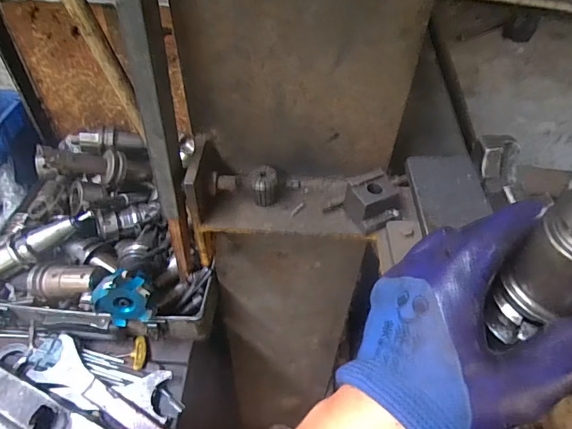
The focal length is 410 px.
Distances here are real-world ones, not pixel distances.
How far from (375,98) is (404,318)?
0.822 feet

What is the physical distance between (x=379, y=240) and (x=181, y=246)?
0.756ft

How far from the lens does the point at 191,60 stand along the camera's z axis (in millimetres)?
383

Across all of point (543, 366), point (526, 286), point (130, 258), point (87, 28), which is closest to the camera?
point (543, 366)

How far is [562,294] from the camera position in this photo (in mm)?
232

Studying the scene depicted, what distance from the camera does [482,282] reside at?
222 millimetres

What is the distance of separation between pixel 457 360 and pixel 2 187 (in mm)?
760

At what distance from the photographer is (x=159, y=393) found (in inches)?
23.37

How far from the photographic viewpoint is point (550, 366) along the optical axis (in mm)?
210

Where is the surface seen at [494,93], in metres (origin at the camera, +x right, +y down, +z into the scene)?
(0.357, -0.206, 0.706)

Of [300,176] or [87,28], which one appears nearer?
[87,28]

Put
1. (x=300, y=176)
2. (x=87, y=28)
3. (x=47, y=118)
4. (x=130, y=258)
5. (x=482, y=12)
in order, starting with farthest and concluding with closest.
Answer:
(x=47, y=118) > (x=482, y=12) > (x=130, y=258) > (x=300, y=176) > (x=87, y=28)

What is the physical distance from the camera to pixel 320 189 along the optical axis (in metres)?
0.485

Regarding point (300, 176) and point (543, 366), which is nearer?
point (543, 366)

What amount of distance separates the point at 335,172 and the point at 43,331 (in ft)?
1.662

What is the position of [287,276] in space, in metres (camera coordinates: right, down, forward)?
(0.002, 0.096, 0.647)

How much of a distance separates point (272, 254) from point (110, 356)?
294 mm

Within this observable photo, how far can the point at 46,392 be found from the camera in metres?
0.583

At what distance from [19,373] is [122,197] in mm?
306

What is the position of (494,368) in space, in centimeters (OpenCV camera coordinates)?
(10.6, 7.8, 20.9)

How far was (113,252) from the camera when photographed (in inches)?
26.59

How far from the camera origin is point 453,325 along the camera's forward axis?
0.706 ft

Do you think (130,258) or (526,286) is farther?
(130,258)
